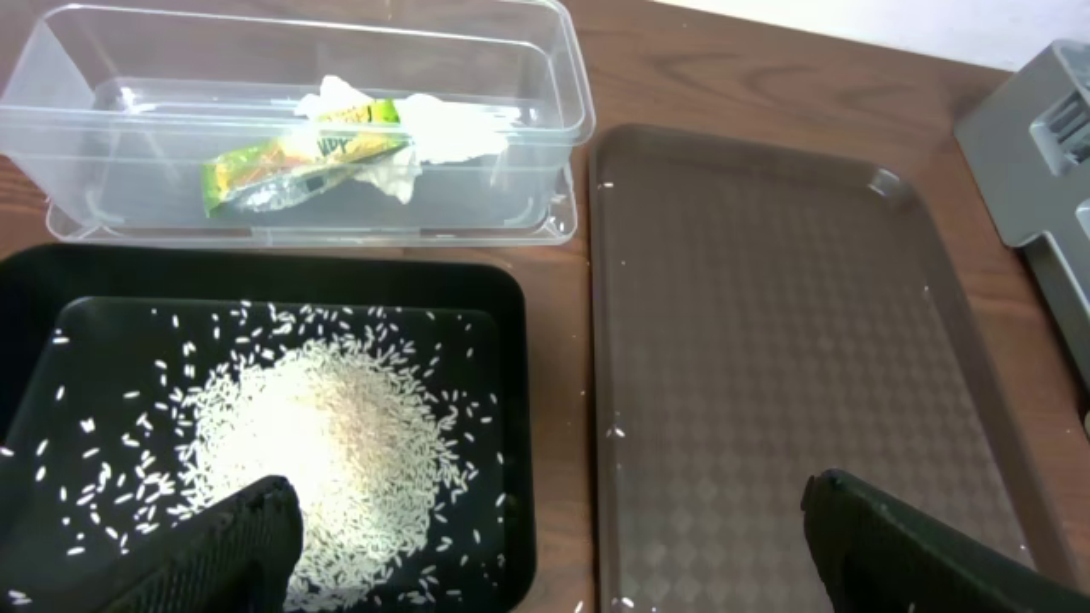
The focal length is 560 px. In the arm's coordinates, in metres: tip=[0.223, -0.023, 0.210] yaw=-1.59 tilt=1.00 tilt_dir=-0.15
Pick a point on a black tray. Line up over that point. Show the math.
Black tray: pixel (191, 283)
Going straight down, the gripper lands at: (458, 585)
Offset right in the picture ≈ -0.168 m
Offset up in the picture ≈ 0.150 m
Picture right, in the arm's axes = (cos(yaw), sin(yaw)) = (cos(-1.59), sin(-1.59)) = (-0.019, -1.000)
Picture up, in the arm's axes = (-sin(yaw), cos(yaw)) = (1.000, -0.019)
Move = offset right · picture right + offset up · picture up = -0.168 · (-0.019, -1.000) + 0.150 · (1.000, -0.019) = (0.153, 0.165) m
Target = tip + move = (0.223, -0.023) + (0.153, 0.165) = (0.376, 0.142) m
Length of the move = √(0.153² + 0.165²) = 0.225 m
Already lined up (within 0.02 m)? 0.225 ≥ 0.02, so no
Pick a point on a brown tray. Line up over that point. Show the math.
Brown tray: pixel (792, 365)
Going straight down, the gripper lands at: (458, 585)
Offset right in the picture ≈ 0.216 m
Offset up in the picture ≈ 0.142 m
Picture right, in the arm's axes = (cos(yaw), sin(yaw)) = (cos(-1.59), sin(-1.59)) = (-0.019, -1.000)
Picture up, in the arm's axes = (-sin(yaw), cos(yaw)) = (1.000, -0.019)
Move = offset right · picture right + offset up · picture up = 0.216 · (-0.019, -1.000) + 0.142 · (1.000, -0.019) = (0.138, -0.219) m
Target = tip + move = (0.223, -0.023) + (0.138, -0.219) = (0.361, -0.242) m
Length of the move = √(0.138² + (-0.219)²) = 0.259 m
Already lined up (within 0.02 m)? 0.259 ≥ 0.02, so no
